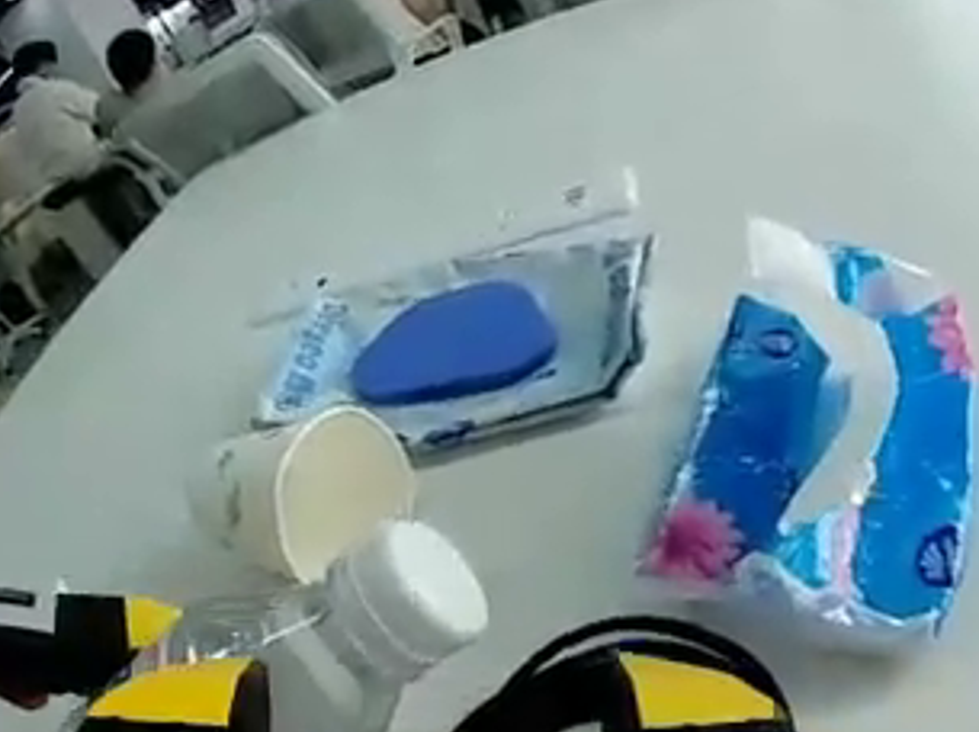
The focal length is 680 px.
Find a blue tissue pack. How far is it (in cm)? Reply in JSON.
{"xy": [816, 502], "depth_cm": 15.1}
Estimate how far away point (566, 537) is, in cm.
25.2
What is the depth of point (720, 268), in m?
0.322
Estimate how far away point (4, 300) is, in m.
3.994
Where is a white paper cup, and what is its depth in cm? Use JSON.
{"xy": [293, 492], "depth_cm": 25.0}
